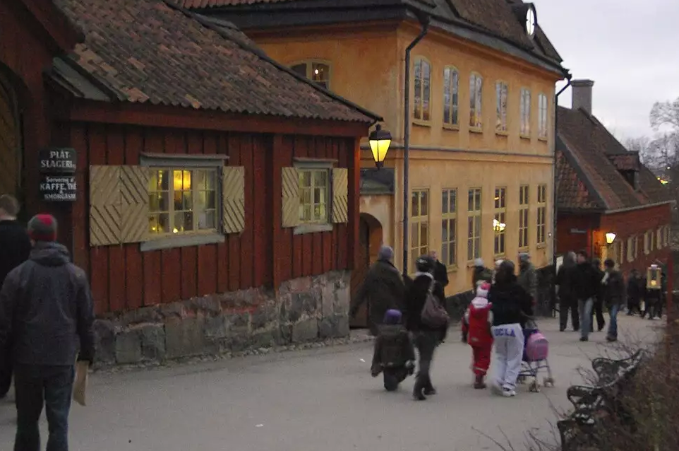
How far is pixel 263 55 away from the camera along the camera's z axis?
17.5m

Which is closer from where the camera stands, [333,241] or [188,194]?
[188,194]

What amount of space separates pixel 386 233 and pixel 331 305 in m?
5.53

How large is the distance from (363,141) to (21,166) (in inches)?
488

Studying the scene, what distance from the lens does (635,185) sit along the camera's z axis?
52139 mm

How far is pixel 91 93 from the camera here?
11537 mm

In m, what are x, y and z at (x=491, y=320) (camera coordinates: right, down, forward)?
(1.74, 1.08, 11.85)

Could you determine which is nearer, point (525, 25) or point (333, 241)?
point (333, 241)

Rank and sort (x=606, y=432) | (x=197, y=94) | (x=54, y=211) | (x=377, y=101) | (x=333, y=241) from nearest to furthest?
(x=606, y=432) → (x=54, y=211) → (x=197, y=94) → (x=333, y=241) → (x=377, y=101)

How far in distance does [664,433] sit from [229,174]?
9.17 meters

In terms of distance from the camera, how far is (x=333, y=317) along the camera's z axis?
1765 centimetres

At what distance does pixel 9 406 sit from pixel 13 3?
4.13 m

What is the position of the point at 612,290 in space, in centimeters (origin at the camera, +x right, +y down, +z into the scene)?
(519, 124, 1969)

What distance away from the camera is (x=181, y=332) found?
1356 centimetres

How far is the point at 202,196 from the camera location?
46.0 feet

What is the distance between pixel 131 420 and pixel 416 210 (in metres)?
15.6

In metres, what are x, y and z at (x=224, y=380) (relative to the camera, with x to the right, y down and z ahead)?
(-1.31, 1.78, 11.94)

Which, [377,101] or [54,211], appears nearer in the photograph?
[54,211]

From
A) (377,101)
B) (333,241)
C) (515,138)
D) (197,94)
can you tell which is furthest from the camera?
(515,138)

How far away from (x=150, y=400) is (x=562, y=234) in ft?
114

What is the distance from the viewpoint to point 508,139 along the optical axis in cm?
3079

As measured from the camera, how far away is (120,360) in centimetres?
1247

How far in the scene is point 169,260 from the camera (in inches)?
522
